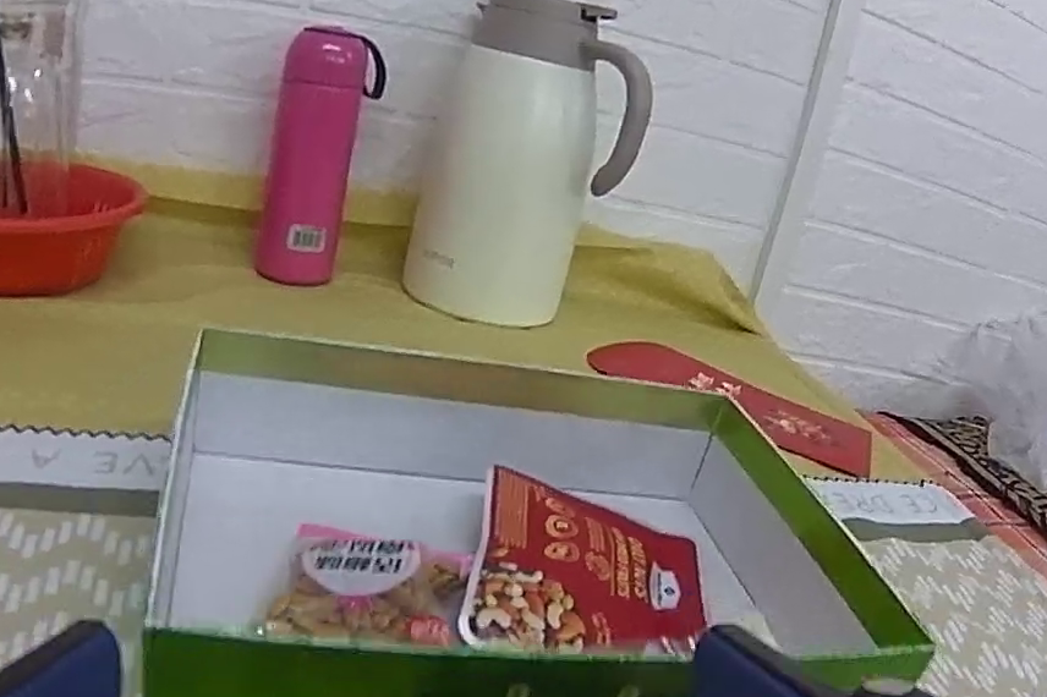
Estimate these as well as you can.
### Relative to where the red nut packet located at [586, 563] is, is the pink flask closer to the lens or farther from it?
farther

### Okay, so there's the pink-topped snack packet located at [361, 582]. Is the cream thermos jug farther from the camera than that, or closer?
farther

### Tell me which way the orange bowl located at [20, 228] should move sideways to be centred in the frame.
right

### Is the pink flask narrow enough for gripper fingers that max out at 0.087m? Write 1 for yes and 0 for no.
1

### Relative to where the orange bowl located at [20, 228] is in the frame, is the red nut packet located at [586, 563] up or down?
down

